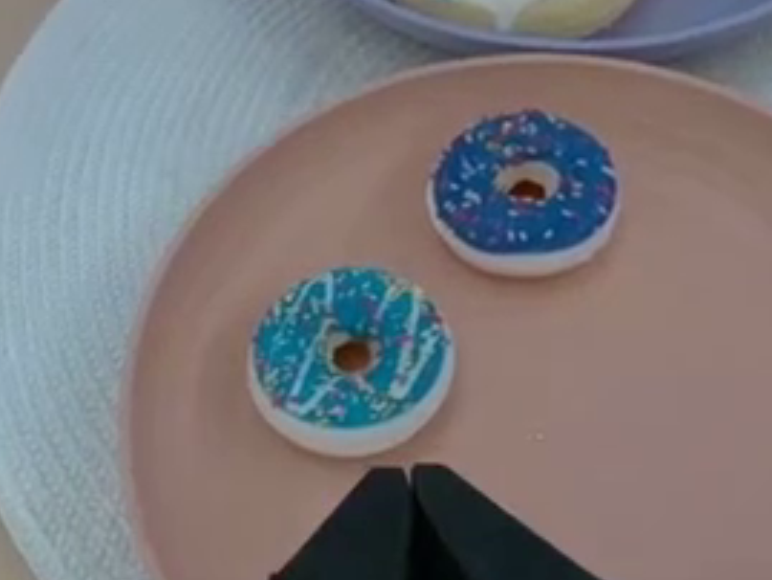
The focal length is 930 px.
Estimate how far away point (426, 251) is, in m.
0.247
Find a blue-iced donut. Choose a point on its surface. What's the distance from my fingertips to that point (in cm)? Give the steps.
Where the fingertips would meet: pixel (414, 514), depth ~ 11.0 cm
Blue-iced donut: pixel (351, 340), depth ~ 22.1 cm
Forward = object depth - fingertip depth = 22.1 - 11.0 = 11.1 cm
Right of the fingertips ~ -0.5 cm
Down from the fingertips ~ -2.2 cm
Total distance = sqrt(forward**2 + right**2 + down**2) = sqrt(11.1**2 + (-0.5)**2 + (-2.2)**2) = 11.3 cm
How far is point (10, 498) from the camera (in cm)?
22.8
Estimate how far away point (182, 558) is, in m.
0.199
